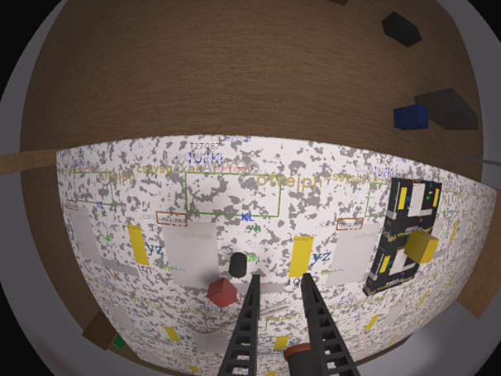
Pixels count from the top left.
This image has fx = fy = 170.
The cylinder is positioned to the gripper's left.
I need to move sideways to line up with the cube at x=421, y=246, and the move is 25.8 centimeters to the right.
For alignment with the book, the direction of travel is right.
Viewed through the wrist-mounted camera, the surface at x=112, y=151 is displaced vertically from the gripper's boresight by 8.2 centimeters up.
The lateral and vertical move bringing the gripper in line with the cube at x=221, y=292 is 7.2 centimeters to the left and 11.1 centimeters down.
